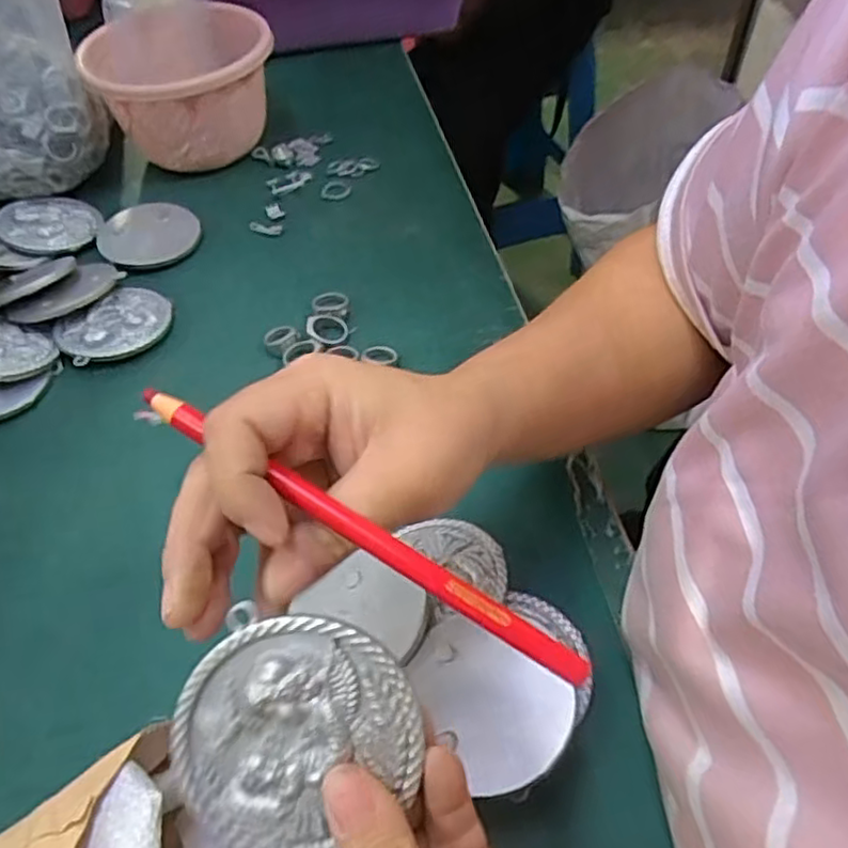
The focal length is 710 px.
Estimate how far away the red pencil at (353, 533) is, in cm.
22.5
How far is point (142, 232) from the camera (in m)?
0.535
